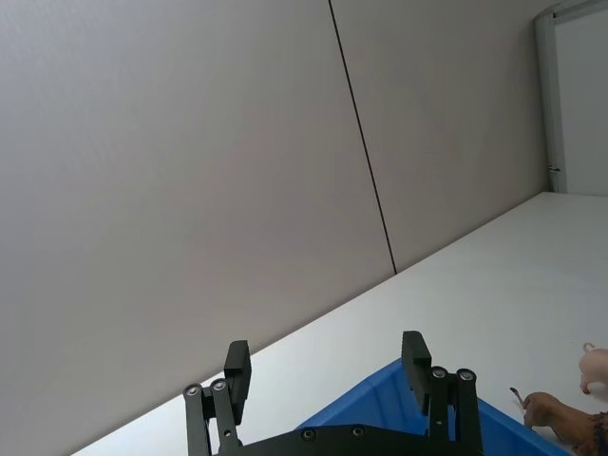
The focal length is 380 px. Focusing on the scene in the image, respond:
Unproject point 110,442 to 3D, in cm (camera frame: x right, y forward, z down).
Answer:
(-23.7, 45.1, 26.7)

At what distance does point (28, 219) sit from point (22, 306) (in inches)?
3.87

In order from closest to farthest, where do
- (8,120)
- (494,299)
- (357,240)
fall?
(8,120) < (494,299) < (357,240)

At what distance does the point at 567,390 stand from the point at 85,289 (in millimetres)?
530

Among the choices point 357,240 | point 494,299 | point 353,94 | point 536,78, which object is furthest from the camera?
point 536,78

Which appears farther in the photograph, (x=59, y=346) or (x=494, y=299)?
(x=494, y=299)

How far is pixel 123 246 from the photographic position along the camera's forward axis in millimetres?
461

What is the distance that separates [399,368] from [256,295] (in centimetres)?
25.8

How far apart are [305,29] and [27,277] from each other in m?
0.47

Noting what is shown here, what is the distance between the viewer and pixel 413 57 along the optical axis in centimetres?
60.6

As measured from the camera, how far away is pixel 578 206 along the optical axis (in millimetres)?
681

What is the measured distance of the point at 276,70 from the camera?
517 mm

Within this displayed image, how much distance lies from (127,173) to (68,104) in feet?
0.31

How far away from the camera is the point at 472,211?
717 mm

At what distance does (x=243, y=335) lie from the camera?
1.792 feet

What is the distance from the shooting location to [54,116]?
412 millimetres

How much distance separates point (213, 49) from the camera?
477 mm

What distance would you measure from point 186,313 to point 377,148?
1.252ft

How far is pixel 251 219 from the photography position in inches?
20.86

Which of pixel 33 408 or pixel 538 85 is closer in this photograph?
pixel 33 408

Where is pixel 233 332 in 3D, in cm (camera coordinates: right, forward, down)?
(-10.4, 54.0, 15.8)

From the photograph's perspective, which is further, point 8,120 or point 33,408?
point 33,408

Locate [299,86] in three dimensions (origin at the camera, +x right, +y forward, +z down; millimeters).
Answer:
(-8, 535, -194)
